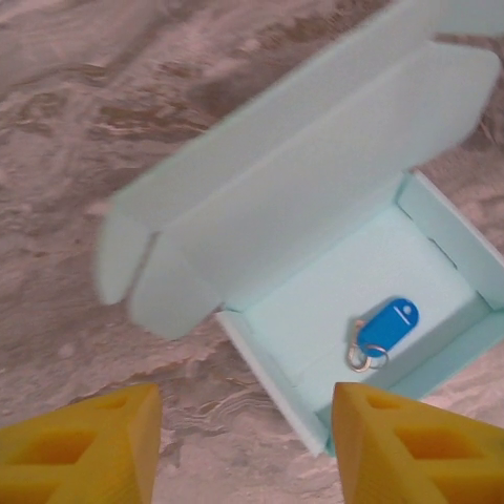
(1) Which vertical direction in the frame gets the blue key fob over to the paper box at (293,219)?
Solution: Up.
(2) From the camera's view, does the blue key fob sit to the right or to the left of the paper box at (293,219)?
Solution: Right.
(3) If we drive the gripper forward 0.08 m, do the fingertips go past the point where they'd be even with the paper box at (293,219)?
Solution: No.
